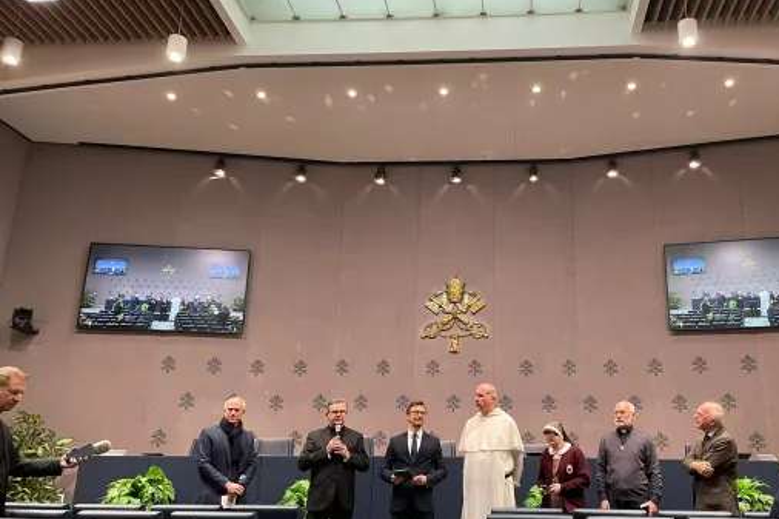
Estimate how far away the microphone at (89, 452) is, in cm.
325.6
